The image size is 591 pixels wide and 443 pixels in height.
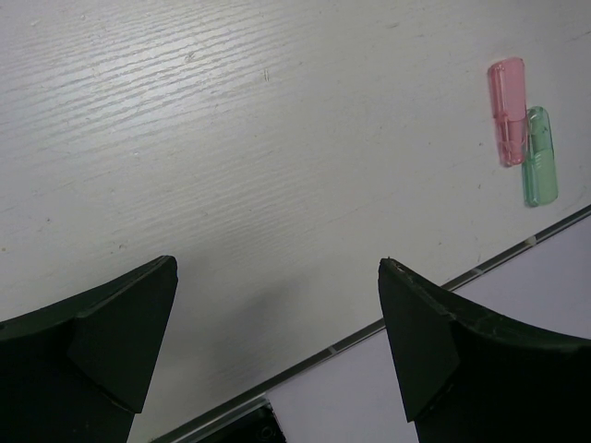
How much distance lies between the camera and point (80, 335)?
8.3 cm

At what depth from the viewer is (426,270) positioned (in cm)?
30.0

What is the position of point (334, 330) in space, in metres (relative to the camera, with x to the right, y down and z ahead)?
(0.036, 0.082, 0.281)

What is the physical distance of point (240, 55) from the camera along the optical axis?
0.229m

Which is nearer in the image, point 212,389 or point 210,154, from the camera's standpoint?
point 210,154

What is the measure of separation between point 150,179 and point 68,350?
158 mm

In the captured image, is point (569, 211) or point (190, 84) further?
point (569, 211)

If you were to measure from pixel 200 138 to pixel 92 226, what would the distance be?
8.4 centimetres

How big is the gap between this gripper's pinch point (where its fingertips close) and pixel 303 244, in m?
0.113

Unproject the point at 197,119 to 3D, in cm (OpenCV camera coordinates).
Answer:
(-5.7, -6.6, 22.6)

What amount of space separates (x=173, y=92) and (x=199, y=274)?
11.6 cm

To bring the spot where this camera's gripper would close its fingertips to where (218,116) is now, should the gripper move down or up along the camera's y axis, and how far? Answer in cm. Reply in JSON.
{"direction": "up", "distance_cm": 8.6}

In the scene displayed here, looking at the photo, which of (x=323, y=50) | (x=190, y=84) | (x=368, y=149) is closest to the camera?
(x=190, y=84)

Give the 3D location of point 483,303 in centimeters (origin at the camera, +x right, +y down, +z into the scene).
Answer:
(17.5, 7.0, 32.2)

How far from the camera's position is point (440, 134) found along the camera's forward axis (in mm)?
285

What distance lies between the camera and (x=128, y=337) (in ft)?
0.353

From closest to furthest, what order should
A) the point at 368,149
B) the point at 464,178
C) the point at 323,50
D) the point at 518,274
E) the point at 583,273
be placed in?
the point at 323,50 → the point at 368,149 → the point at 464,178 → the point at 518,274 → the point at 583,273

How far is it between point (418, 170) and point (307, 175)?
0.308ft

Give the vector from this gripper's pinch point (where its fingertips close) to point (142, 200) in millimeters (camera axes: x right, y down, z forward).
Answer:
(-85, -32, 74)

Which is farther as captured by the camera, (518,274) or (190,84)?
(518,274)

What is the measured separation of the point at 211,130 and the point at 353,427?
25.7 centimetres

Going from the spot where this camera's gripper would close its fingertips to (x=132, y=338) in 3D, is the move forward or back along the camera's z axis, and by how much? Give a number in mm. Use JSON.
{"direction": "back", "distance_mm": 39}

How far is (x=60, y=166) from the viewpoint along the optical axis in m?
0.206

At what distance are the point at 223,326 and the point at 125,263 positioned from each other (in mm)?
78

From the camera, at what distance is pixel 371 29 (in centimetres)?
25.4

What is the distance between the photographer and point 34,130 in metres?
0.200

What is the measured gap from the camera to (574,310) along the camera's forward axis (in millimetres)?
365
